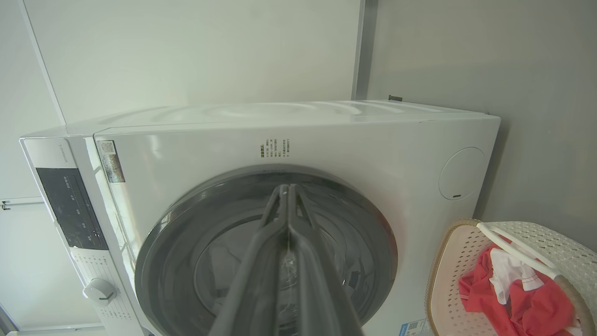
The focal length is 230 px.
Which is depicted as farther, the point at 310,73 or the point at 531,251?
the point at 310,73

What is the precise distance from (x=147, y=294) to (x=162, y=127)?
0.306 metres

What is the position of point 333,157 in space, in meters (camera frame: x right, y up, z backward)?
(0.061, 0.052, -0.412)

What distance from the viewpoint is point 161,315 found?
0.444 meters

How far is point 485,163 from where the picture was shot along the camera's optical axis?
0.466 m

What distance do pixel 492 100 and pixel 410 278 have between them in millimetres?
436

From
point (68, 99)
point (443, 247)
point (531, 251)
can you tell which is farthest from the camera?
point (68, 99)

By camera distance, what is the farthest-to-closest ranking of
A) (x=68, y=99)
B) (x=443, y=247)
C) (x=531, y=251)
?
(x=68, y=99)
(x=443, y=247)
(x=531, y=251)

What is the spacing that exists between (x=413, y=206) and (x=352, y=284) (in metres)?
0.214

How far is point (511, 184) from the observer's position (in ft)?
1.479

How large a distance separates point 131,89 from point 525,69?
1.105 metres

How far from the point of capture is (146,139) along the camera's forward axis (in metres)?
0.357

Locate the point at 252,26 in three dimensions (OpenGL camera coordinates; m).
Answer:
(-0.166, 0.565, -0.798)

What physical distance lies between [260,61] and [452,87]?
24.99 inches

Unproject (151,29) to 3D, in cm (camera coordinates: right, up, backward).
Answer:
(-49.7, 52.9, -74.7)

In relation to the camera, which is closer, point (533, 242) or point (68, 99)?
point (533, 242)

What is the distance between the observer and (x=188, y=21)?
0.758m

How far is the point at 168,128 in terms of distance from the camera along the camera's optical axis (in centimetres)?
36.2

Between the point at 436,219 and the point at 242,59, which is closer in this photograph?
the point at 436,219

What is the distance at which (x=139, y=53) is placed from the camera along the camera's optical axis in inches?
30.19

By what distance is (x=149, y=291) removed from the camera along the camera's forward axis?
417 millimetres

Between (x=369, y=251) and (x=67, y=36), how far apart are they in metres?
1.134

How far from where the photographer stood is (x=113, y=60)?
76.1cm
